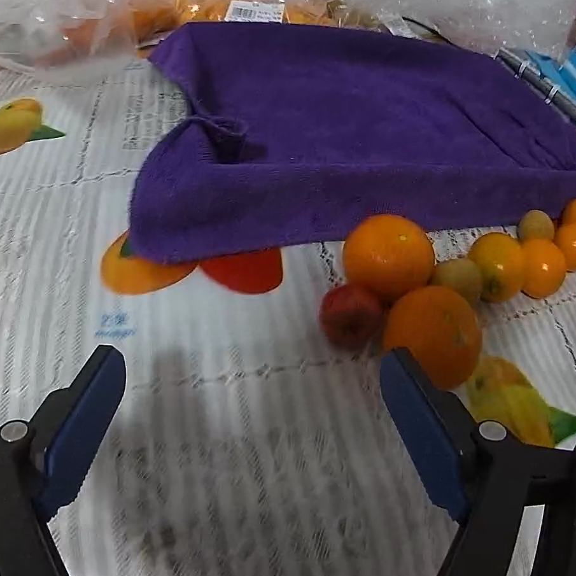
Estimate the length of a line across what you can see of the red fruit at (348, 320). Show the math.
Physical size ≈ 2.5 cm
Endpoints: (340, 348), (360, 287)
Size in pixels = sqrt((360 - 340)^2 + (348 - 287)^2) = 64 px
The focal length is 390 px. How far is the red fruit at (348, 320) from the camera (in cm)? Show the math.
Distance from the camera = focal length * physical size / size in pixels = 390 * 2.5 / 64 = 15.2 cm
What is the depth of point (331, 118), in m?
0.25
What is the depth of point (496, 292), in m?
0.16
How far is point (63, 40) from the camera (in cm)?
26.0
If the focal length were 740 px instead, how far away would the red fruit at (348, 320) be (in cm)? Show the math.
Distance from the camera = focal length * physical size / size in pixels = 740 * 2.5 / 64 = 28.9 cm
